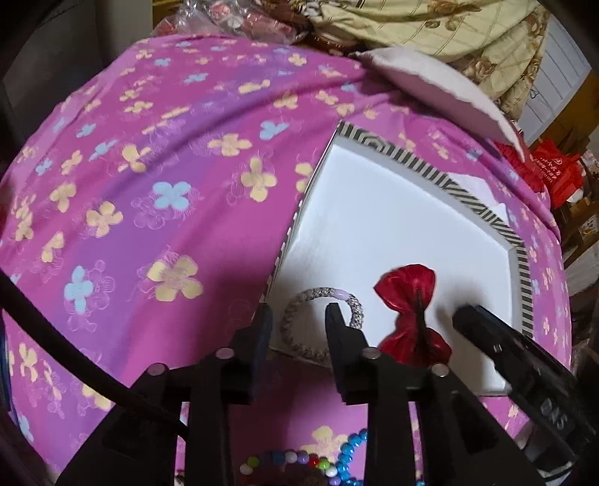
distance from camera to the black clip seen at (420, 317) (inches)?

about 6.4 inches

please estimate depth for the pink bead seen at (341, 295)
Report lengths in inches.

about 6.9 inches

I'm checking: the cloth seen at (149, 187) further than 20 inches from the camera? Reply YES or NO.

NO

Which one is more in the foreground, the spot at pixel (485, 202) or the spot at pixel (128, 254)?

the spot at pixel (128, 254)

